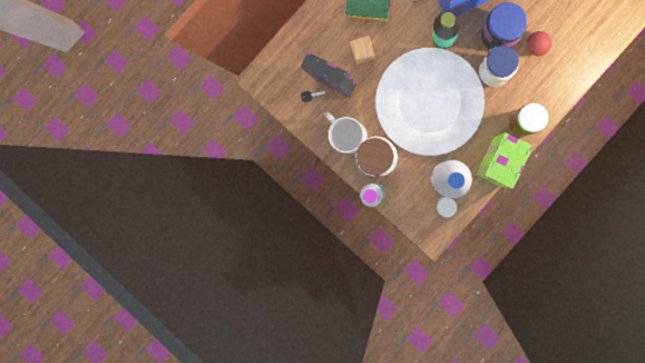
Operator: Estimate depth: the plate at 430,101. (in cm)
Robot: 125
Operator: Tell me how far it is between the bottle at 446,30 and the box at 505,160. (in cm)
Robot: 30
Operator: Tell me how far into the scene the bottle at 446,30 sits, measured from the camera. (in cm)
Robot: 112
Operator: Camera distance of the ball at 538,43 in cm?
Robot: 116
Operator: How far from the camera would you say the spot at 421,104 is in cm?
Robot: 125
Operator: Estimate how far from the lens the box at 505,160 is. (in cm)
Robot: 107
